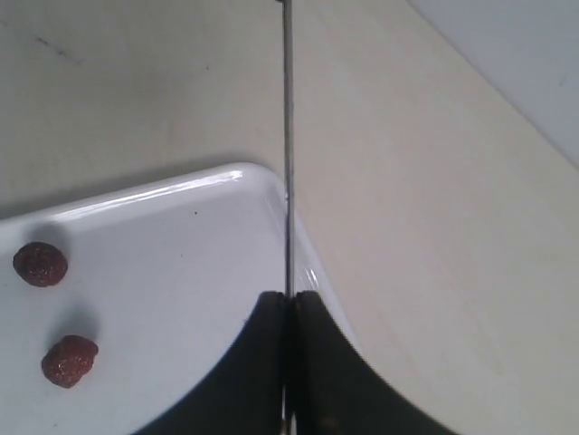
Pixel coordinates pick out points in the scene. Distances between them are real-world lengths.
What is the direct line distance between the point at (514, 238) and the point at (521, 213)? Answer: 2.5 centimetres.
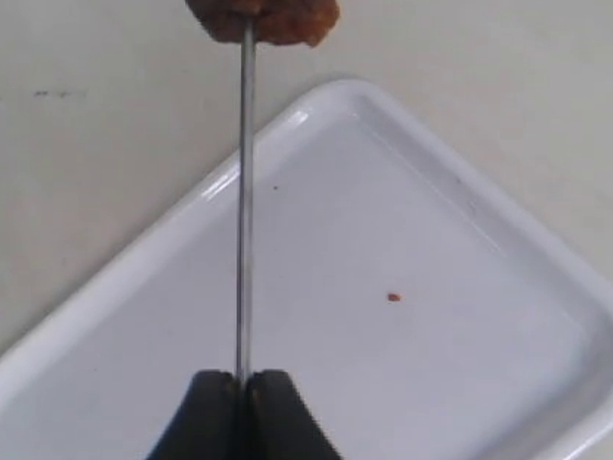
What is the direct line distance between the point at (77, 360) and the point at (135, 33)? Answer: 23.7 centimetres.
